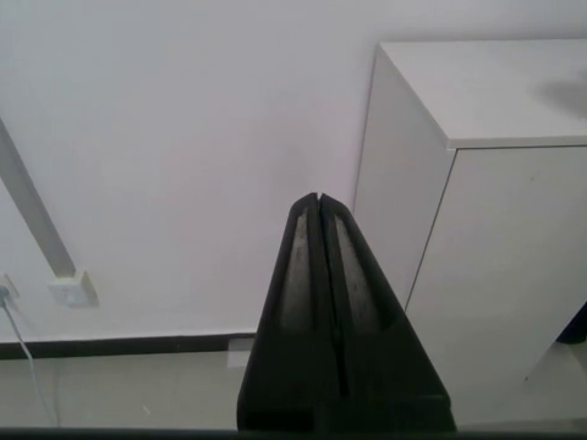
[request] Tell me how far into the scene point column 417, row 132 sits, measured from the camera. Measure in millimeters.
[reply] 364 millimeters
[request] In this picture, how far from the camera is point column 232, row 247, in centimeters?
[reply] 70.6 centimeters
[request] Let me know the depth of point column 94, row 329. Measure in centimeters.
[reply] 84.6 centimeters
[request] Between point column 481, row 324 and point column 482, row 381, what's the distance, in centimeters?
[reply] 17.9 centimeters
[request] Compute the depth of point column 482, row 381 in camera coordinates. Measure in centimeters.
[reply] 58.5 centimeters
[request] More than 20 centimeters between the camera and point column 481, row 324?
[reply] Yes
